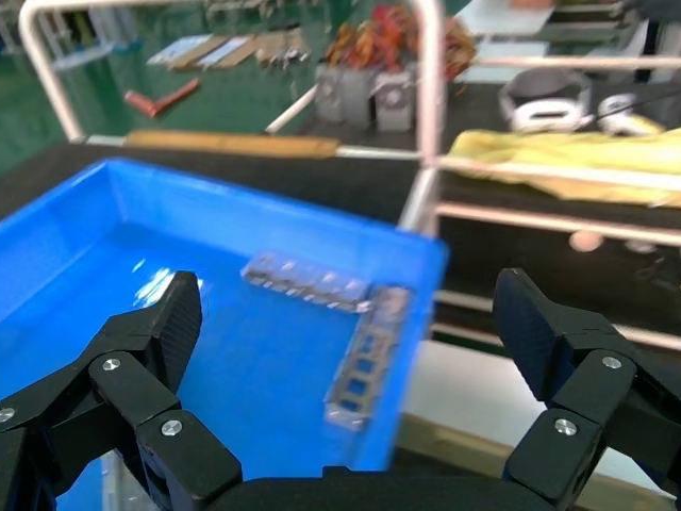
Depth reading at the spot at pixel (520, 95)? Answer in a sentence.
From the lens, the spot at pixel (520, 95) is about 1241 mm away.
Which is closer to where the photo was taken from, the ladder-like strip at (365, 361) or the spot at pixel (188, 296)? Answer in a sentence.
In the depth comparison of the ladder-like strip at (365, 361) and the spot at pixel (188, 296), the closer one is the spot at pixel (188, 296).
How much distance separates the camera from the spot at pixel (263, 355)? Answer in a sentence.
From the lens, the spot at pixel (263, 355) is about 376 mm away.
